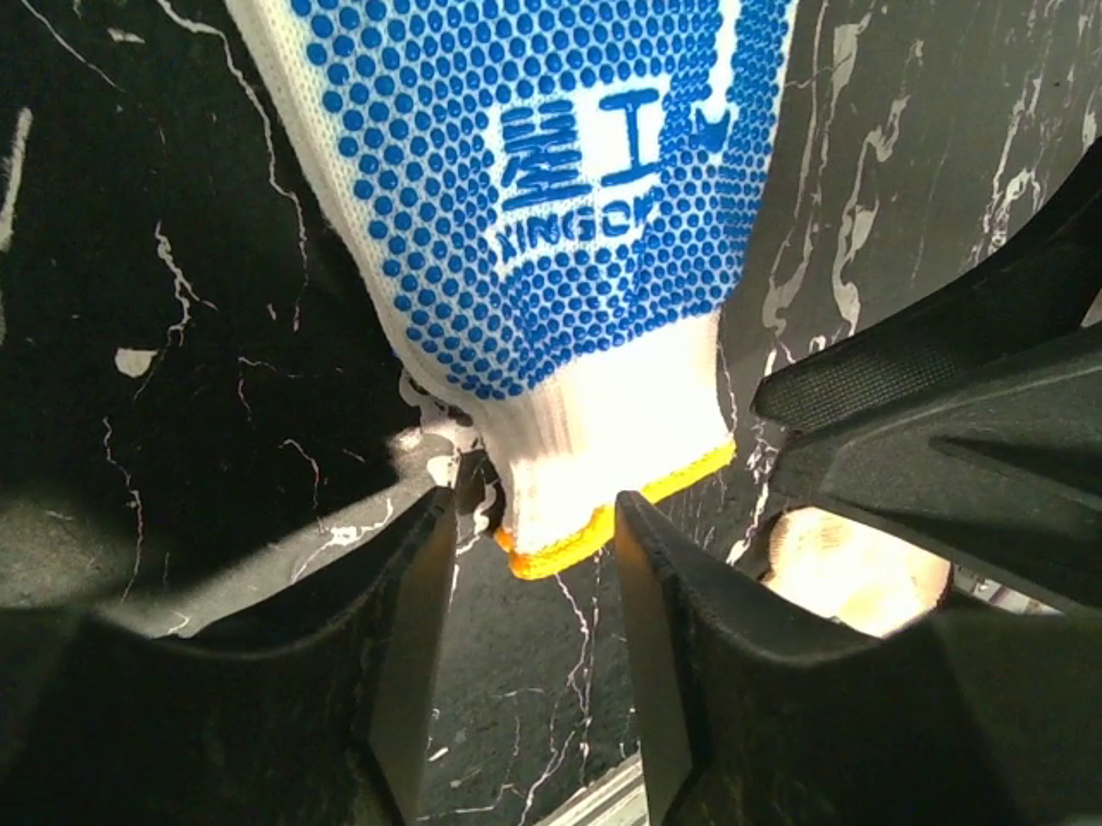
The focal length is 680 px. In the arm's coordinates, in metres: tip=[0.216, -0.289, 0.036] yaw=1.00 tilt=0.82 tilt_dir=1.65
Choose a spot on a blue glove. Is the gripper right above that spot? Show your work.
Blue glove: pixel (538, 171)
Where the gripper would land: (504, 485)
Gap right in the image ≈ 0.008 m
Gap up in the image ≈ 0.068 m
Image right, in the arm's axes = (cos(yaw), sin(yaw)) = (cos(1.00), sin(1.00)) = (0.540, 0.841)
Image up, in the arm's axes = (-sin(yaw), cos(yaw)) = (-0.841, 0.540)
Move = gap right · image right + gap up · image up = 0.008 · (0.540, 0.841) + 0.068 · (-0.841, 0.540) = (-0.053, 0.043) m
New position = tip + move = (0.216, -0.289) + (-0.053, 0.043) = (0.163, -0.246) m
Distance to move = √((-0.053)² + 0.043²) = 0.068 m
Lined up (within 0.02 m)? 0.068 ≥ 0.02, so no
